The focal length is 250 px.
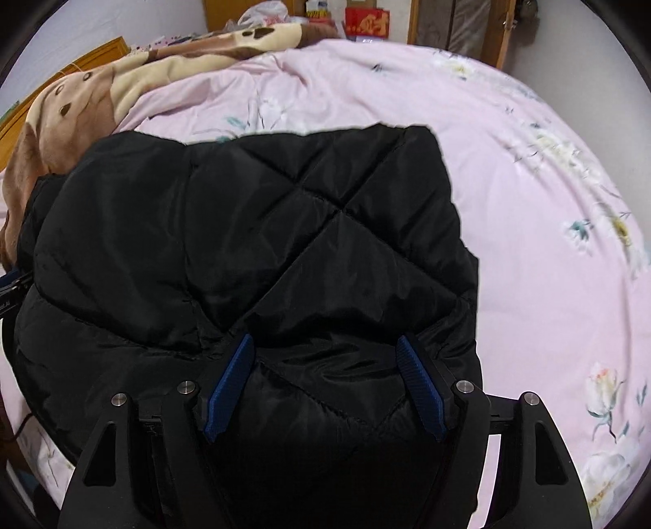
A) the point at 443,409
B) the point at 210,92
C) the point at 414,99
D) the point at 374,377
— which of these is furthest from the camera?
the point at 210,92

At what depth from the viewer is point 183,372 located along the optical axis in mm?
104

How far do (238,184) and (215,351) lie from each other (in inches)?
3.47

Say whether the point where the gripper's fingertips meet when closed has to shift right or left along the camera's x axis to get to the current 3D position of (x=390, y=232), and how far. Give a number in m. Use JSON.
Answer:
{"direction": "right", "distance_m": 0.031}

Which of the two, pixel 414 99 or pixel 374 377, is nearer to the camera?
pixel 374 377

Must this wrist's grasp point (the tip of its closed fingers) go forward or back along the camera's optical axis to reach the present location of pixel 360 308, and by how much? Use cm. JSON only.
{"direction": "back", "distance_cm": 2.3}

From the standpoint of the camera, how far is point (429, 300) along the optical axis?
110 mm

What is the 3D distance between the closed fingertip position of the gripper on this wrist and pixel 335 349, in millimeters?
21

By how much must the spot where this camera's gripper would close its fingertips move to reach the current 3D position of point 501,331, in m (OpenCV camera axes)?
(0.134, 0.007, 0.024)

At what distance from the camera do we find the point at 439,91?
1.240 ft

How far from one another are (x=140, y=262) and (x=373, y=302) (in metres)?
0.121

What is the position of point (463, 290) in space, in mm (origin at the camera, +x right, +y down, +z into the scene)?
(72, 8, 115)

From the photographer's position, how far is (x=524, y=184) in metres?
0.244

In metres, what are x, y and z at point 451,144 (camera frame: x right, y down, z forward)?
(0.178, -0.182, 0.287)

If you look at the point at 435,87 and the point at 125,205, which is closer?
the point at 125,205

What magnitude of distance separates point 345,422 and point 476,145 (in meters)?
0.383

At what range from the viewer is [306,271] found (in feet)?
0.369

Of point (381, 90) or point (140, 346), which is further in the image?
point (381, 90)

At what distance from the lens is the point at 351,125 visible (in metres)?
0.315

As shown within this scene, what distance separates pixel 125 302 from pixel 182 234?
0.049m

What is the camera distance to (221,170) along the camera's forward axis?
0.414 feet

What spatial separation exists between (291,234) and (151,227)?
8.1cm

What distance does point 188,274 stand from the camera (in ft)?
0.389

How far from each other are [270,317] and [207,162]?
0.100 meters

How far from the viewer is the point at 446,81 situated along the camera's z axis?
0.431 meters

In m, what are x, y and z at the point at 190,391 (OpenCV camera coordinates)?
(-0.043, 0.038, 0.068)

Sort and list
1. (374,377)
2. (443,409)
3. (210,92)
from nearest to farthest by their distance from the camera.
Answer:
(443,409)
(374,377)
(210,92)
